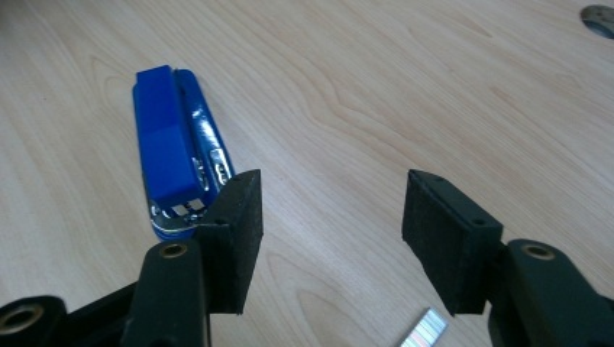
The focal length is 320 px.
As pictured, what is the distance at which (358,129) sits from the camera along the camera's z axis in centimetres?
23.6

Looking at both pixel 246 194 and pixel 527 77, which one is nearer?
pixel 246 194

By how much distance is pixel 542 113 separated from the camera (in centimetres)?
24.5

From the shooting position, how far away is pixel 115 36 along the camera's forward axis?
275 millimetres

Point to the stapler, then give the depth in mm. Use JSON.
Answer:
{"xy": [174, 155], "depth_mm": 167}

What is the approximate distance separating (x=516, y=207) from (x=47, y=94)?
1.168 feet

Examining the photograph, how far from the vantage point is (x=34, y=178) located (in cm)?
21.3

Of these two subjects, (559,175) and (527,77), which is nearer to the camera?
(559,175)

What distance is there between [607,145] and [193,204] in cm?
29.5

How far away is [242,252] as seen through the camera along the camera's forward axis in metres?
0.08

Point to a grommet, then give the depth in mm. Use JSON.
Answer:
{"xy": [598, 18], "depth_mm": 298}

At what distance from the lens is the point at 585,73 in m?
0.27

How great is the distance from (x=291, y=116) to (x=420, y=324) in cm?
16.1

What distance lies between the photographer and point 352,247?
0.641 feet

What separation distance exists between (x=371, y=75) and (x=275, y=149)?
0.10 m

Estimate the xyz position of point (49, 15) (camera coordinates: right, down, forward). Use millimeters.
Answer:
(-234, -144, 285)

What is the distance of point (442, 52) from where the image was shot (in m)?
0.27

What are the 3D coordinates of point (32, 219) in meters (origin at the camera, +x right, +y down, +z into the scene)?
(-0.175, 0.029, 0.200)

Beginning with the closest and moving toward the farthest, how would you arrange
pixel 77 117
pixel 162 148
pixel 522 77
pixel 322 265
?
pixel 162 148 < pixel 322 265 < pixel 77 117 < pixel 522 77
